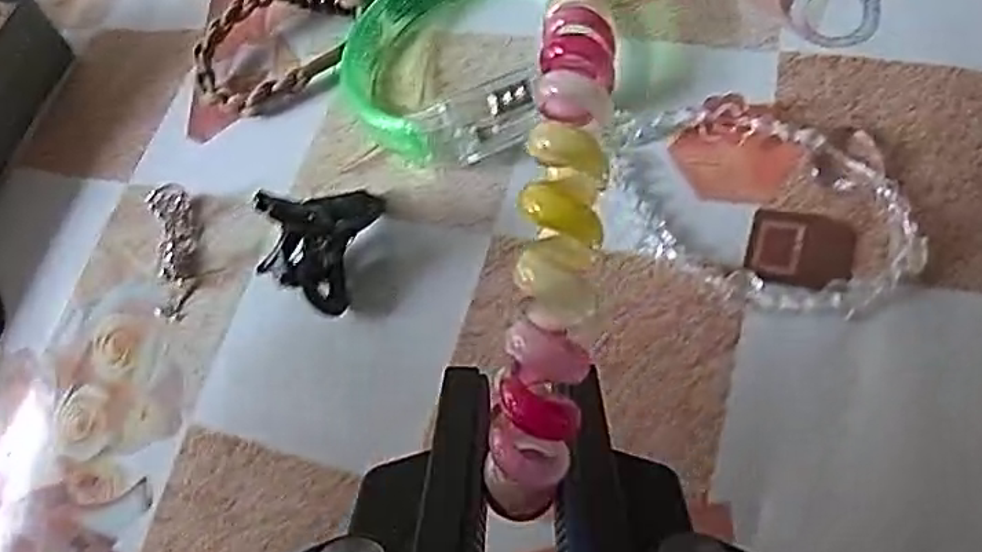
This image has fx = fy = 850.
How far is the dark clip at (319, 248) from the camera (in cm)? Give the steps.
Real span ≈ 2.8 cm
Endpoints: (319, 198), (319, 311)
Span in pixels = 311 - 198 = 113 px
Depth = focal length × real span / span in pixels = 850 × 2.8 / 113 = 21.1 cm
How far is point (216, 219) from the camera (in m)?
0.238
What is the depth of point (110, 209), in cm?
25.3
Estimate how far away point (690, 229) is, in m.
0.201
